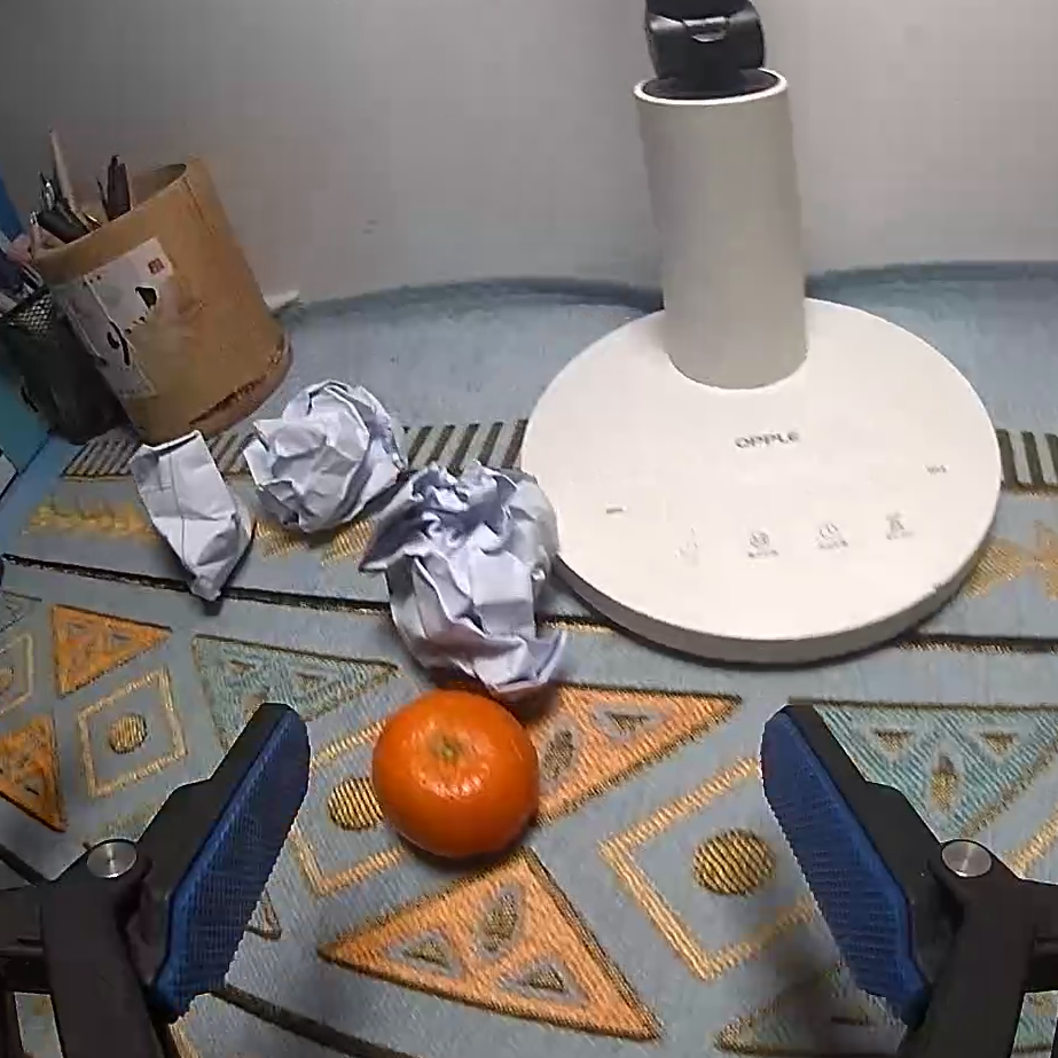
[request] Is the orange mandarin at 455,774 small enough across to fit a 1.9cm opening?
Options: No | Yes
[reply] No
[request] Depth to the orange mandarin at 455,774, please.
Options: 8.2cm | 15.0cm
[reply] 15.0cm
[request] For the white desk lamp at 759,459 and the wooden pen holder at 173,308, whose distance to the camera is larger?
Options: the wooden pen holder | the white desk lamp
[reply] the wooden pen holder
